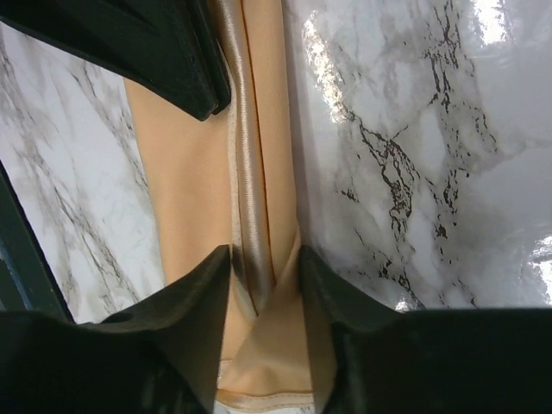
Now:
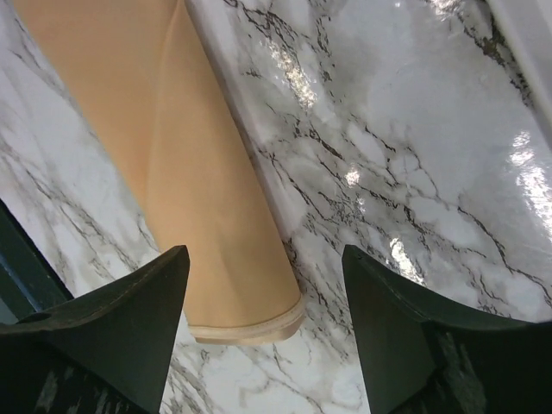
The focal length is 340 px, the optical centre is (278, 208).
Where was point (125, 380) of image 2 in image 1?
on the gripper
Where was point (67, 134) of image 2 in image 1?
[109, 172]
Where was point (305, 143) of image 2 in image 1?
[390, 287]
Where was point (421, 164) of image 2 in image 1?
hidden
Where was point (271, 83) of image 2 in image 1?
[368, 213]
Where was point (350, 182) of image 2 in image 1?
hidden
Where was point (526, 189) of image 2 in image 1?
out of view
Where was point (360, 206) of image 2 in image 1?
hidden
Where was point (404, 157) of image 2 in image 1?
hidden
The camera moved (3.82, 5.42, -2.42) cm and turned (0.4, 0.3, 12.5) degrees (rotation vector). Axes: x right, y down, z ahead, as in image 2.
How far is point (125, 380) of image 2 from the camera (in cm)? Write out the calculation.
Match in image 1: it moves with the camera, so can't triangulate
Estimated depth ≈ 8.6 cm
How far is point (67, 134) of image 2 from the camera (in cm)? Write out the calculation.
Match in image 1: (109, 172)
Lens distortion: small
Without the rotation = (109, 172) rotated by (-0.4, -0.3, -12.5) degrees = (103, 212)
Shift in y = 212 − 134 = 78 px
Pixels from centre = 212 − 208 = 4 px
Depth = (focal length × move down − pixels from centre × move ahead) ÷ shift = (340 × 5.42 − 4 × (-2.42)) ÷ 78 = (1842.8 − (-9.68)) ÷ 78 = 1852.48 ÷ 78 = 23.7 cm
